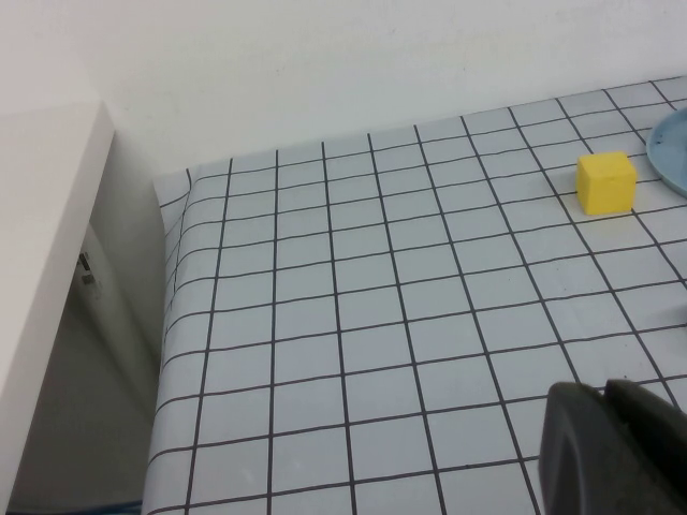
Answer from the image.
What's the depth to the spot at pixel 221,464 (mm)? Return JSON. -> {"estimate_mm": 410}
Estimate how far from the lens the yellow cube @ 607,182 is. In mm, please. Return JSON. -> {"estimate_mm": 522}
Kindly provide the distance between the spot at pixel 623,253 and the yellow cube @ 607,182. In mm, please. Return JSON. -> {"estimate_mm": 60}
camera to the spot at pixel 224,378 distance pls
In mm, please. Return JSON. -> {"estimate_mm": 466}
